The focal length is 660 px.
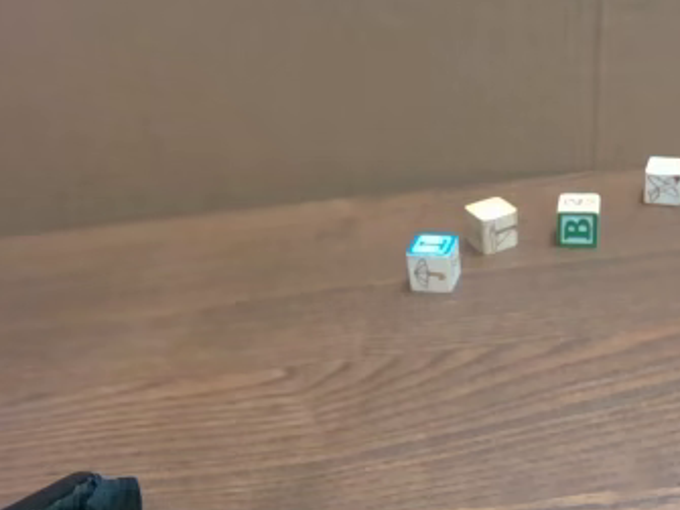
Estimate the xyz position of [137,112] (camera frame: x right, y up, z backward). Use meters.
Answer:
(-0.188, 0.133, -0.657)

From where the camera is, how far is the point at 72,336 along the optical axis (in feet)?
1.628

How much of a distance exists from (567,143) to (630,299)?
234mm

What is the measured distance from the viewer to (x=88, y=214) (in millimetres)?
722

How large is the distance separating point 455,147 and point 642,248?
0.216 m

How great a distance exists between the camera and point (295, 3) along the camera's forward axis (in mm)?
581

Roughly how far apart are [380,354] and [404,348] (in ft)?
0.051

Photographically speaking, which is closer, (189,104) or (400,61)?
(400,61)

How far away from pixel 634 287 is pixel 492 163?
234mm

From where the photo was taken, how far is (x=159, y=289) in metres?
0.537

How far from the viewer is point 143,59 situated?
63.0cm

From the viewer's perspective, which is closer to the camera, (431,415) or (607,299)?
(431,415)

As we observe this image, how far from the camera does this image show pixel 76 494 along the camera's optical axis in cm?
9.0

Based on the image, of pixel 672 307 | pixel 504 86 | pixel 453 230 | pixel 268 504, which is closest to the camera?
pixel 268 504

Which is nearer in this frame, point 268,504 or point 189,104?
point 268,504

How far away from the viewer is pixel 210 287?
1.712ft

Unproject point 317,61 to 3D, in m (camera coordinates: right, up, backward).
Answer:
(-0.018, 0.172, -0.603)

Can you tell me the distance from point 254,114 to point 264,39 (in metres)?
0.070

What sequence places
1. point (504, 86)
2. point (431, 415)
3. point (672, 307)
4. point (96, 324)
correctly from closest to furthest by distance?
point (431, 415) → point (672, 307) → point (96, 324) → point (504, 86)

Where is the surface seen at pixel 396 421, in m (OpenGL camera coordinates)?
(0.031, -0.090, -0.352)

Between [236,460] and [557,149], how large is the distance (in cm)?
41.6

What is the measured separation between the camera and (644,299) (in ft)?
1.328

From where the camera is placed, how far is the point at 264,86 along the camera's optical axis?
2.040 ft
